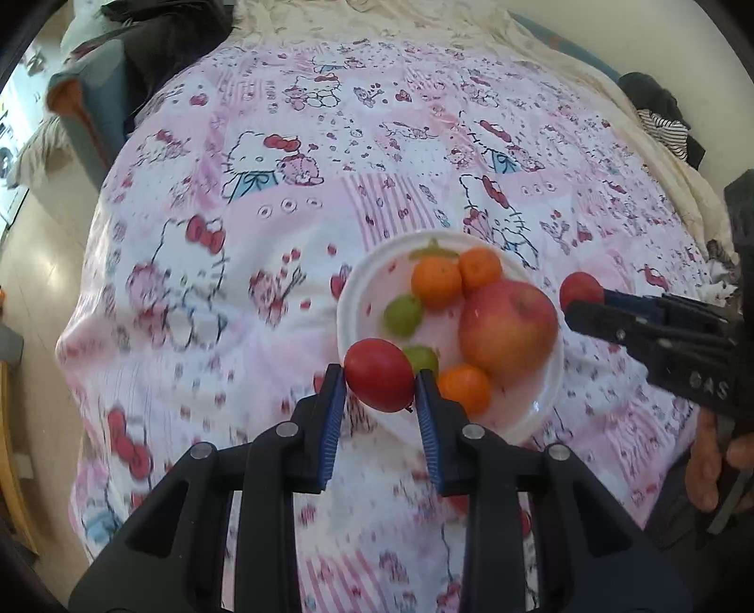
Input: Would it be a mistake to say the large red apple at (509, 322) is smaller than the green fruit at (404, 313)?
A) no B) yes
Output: B) yes
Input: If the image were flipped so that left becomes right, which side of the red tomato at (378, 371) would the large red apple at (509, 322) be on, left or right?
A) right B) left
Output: B) left
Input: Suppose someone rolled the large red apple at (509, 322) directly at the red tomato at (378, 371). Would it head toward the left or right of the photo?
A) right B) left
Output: B) left
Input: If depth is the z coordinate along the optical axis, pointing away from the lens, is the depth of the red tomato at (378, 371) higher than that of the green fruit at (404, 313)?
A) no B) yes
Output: A) no
